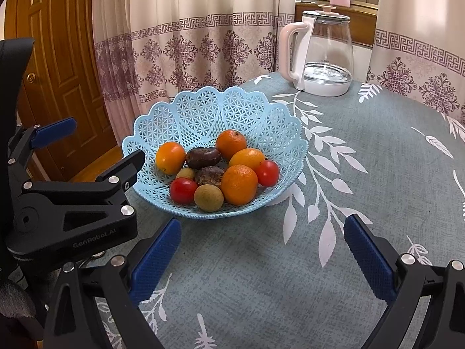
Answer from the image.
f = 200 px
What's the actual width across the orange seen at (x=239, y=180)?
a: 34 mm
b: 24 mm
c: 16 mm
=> a
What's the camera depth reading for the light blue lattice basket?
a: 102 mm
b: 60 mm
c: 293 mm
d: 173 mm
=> c
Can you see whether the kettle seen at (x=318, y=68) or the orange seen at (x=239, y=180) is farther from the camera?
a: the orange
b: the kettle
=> b
